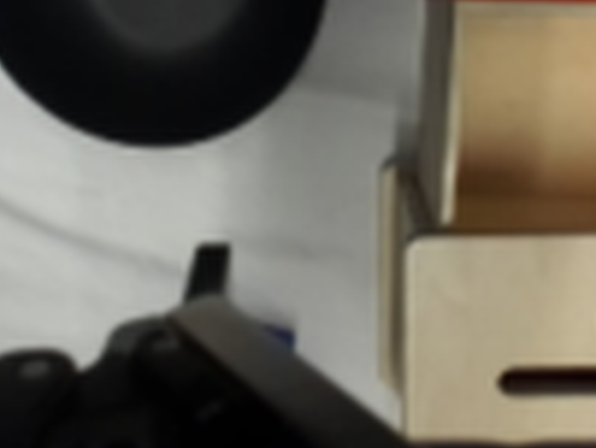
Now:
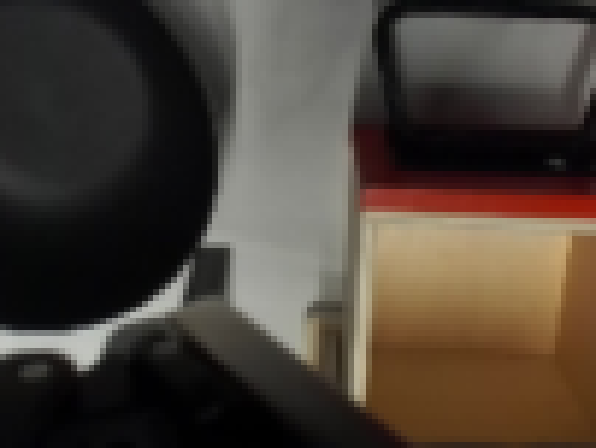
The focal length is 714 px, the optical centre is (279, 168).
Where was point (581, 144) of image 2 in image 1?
out of view
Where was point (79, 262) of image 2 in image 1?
[190, 100]
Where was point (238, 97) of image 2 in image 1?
out of view
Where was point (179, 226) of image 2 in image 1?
[284, 54]
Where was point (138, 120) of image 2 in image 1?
out of view
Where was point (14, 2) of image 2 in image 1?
out of view
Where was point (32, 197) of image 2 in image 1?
[144, 52]
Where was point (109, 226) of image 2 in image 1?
[213, 73]
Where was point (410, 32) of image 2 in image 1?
out of view
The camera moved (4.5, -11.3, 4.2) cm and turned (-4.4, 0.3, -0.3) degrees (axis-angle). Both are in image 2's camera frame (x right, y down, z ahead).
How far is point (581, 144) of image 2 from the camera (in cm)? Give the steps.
Same point in image 1: out of view, so can't triangulate
Depth by eye ~ 29.0 cm
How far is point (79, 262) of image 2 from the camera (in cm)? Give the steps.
Same point in image 1: (190, 100)
Lens distortion: small
Without the rotation = (190, 100) rotated by (4.4, -0.3, 0.3) degrees = (186, 44)
Parallax in y = 44 - 262 = -218 px
Pixels from centre = 44 - 168 = -124 px
Depth = (focal length * move down - pixels from centre * move ahead) / parallax = (714 * (-11.3) - (-124) * 4.2) / (-218) = (-8068.2 - (-520.8)) / (-218) = -7547.4 / (-218) = 34.6 cm
